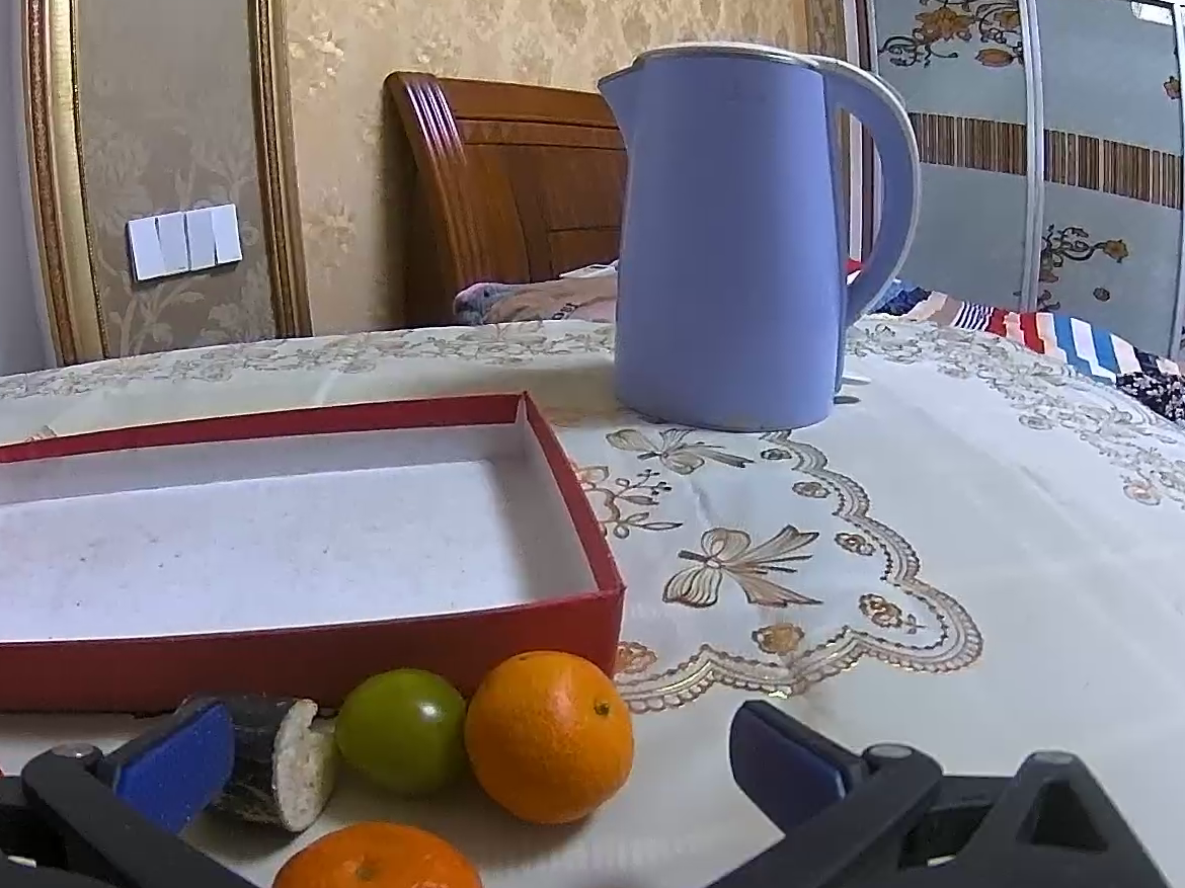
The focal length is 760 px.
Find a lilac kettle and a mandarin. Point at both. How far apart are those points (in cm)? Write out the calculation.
Lilac kettle: at (735, 302), depth ≈ 40.3 cm
Mandarin: at (550, 722), depth ≈ 16.5 cm
Difference across the image ≈ 21.4 cm
Depth difference = 40.3 − 16.5 = 23.8 cm
Total distance = √(difference across the image² + depth difference²) = √(21.4² + 23.8²) = 32.0 cm
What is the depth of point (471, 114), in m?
1.250
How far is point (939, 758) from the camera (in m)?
0.179
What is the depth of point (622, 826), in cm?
17.5
